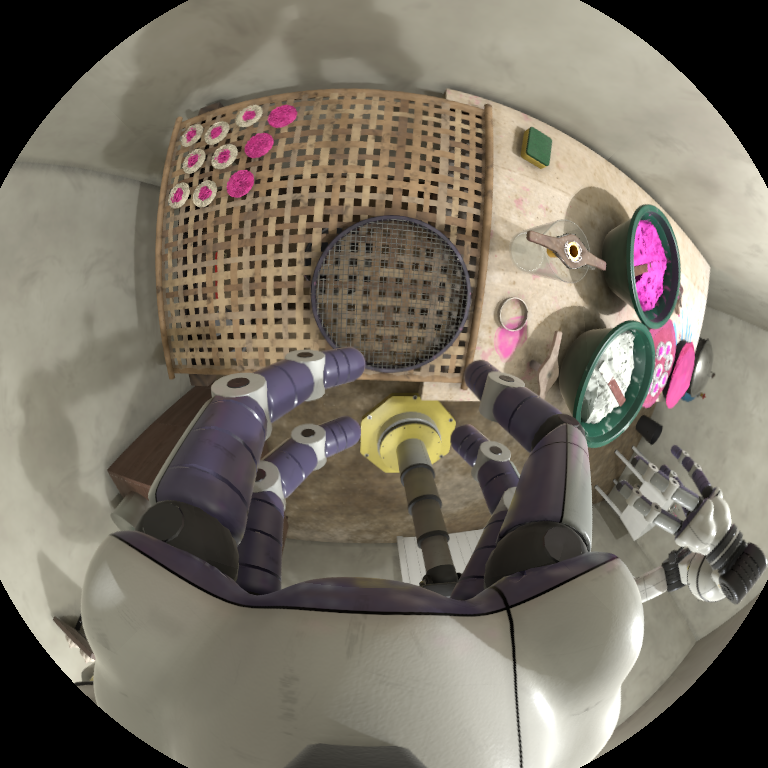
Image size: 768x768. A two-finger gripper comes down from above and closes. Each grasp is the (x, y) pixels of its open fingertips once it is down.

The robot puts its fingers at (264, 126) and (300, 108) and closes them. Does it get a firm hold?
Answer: Yes

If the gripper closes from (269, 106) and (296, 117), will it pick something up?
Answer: No

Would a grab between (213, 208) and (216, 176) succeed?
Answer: No

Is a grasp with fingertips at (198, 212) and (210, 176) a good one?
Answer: Yes

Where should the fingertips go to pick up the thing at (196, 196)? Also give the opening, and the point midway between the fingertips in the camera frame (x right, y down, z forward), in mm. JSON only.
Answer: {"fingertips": [[200, 211], [210, 177]], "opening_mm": 79, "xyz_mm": [-375, -398, 347]}

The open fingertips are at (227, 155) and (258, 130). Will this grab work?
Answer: No

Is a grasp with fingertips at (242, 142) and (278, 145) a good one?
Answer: Yes

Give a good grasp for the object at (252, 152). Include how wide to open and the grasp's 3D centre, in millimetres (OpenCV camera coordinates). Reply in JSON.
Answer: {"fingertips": [[243, 158], [275, 132]], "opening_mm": 84, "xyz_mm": [-251, -480, 320]}

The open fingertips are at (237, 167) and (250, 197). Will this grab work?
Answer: Yes

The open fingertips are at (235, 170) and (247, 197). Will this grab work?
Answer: Yes

